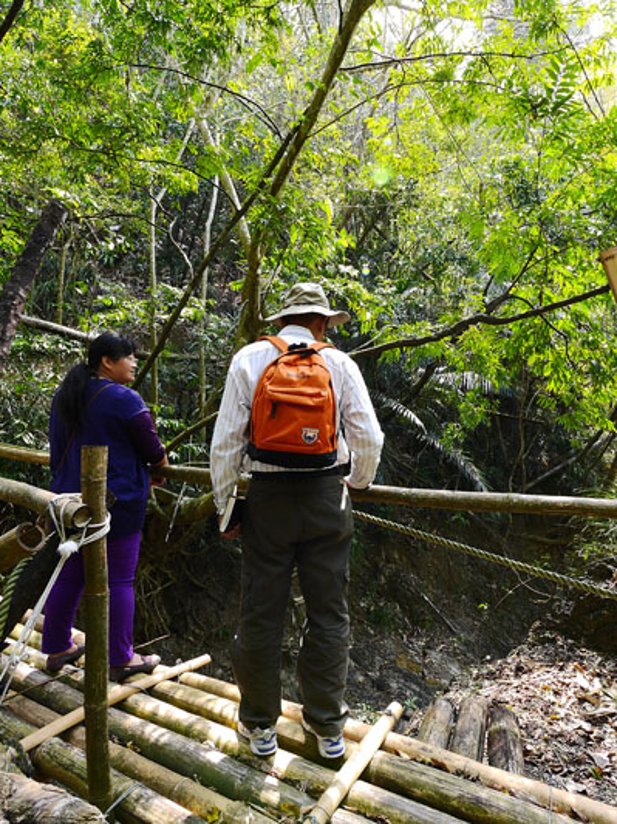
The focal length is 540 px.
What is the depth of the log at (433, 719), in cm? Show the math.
Edges: (443, 696), (432, 746)
True span ≈ 30.7 cm
Apparent span = √((443 − 432)² + (746 − 696)²) = 51 px
Distance = focal length × true span ÷ apparent span = 540 × 30.7 ÷ 51 = 325.1 cm
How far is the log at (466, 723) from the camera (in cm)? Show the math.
Edges: (477, 695), (465, 756)
True span ≈ 37.0 cm
Apparent span = √((477 − 465)² + (756 − 695)²) = 62 px
Distance = focal length × true span ÷ apparent span = 540 × 37.0 ÷ 62 = 322.3 cm
